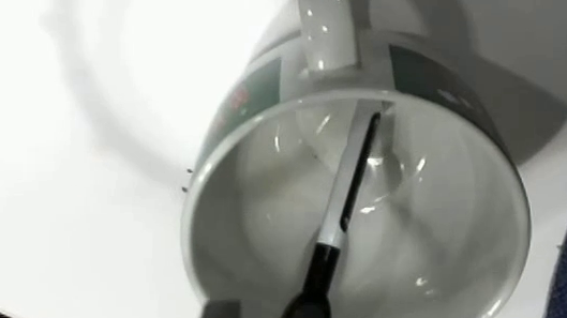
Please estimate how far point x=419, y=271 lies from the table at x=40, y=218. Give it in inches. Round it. 7 inches
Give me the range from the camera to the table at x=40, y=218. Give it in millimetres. 364 millimetres
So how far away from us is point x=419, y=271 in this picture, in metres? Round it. 0.31 metres
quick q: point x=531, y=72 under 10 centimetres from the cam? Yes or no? No
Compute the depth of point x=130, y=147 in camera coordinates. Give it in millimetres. 346 millimetres
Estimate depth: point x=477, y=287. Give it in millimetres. 283 millimetres
